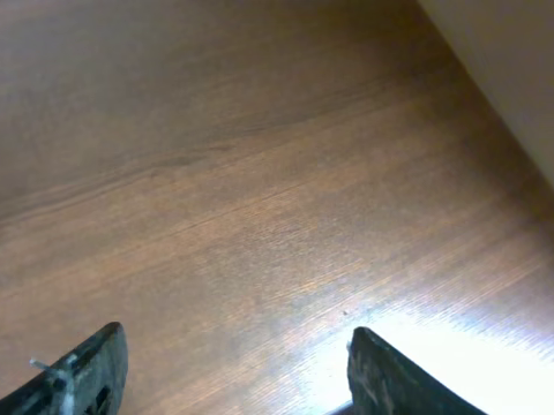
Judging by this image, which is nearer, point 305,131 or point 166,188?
point 166,188

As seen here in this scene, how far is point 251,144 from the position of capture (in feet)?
1.52

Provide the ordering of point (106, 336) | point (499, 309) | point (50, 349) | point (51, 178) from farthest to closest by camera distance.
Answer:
point (499, 309)
point (51, 178)
point (50, 349)
point (106, 336)

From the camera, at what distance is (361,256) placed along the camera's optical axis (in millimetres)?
449

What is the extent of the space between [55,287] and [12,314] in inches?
1.86

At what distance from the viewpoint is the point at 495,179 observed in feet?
1.72

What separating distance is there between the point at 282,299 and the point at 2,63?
0.44 meters

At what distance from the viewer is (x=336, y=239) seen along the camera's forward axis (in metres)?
0.45

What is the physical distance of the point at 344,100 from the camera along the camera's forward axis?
1.689 ft

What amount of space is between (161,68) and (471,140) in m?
0.43

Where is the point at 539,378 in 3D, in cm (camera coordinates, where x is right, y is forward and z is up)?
(29.3, 44.9, -19.2)

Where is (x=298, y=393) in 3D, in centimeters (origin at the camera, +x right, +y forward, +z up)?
(2.1, 38.7, -19.1)

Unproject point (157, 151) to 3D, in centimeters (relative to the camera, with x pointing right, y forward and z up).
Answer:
(-14.3, 43.6, 6.7)

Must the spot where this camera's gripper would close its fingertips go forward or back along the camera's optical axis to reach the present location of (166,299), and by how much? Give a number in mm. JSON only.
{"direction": "forward", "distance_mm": 292}

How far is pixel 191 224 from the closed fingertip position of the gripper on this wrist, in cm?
33.4

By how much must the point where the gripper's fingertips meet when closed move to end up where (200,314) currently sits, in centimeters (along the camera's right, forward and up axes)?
(-7.2, 29.5, -7.8)

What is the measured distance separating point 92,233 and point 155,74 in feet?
0.72

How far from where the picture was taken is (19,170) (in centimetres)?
39.4

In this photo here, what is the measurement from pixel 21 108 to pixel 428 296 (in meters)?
0.53

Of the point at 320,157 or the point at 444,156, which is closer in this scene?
the point at 320,157

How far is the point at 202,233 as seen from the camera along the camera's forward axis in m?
0.42

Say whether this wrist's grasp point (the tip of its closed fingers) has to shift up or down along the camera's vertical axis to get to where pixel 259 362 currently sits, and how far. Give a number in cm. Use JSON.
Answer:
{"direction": "down", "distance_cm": 12.6}

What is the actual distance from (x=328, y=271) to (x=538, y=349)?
25.9cm

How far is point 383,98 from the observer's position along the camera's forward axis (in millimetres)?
530

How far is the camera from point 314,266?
0.43 metres

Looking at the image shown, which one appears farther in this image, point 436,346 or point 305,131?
point 305,131

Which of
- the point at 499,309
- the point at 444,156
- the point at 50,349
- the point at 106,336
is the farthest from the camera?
the point at 444,156
